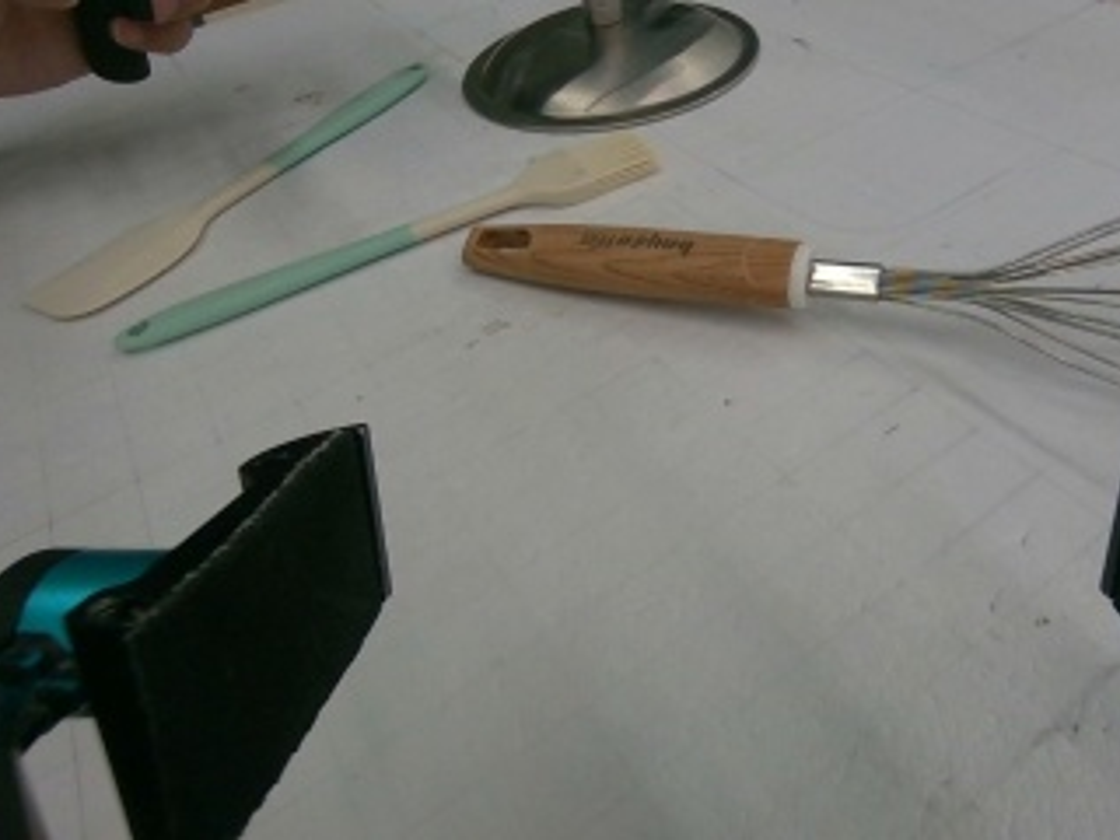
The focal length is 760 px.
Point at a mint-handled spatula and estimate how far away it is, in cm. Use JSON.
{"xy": [145, 253], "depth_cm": 30.0}
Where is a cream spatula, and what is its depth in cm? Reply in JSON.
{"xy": [575, 173], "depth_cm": 29.3}
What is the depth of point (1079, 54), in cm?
32.8
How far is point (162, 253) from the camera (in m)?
0.299
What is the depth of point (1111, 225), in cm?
24.4
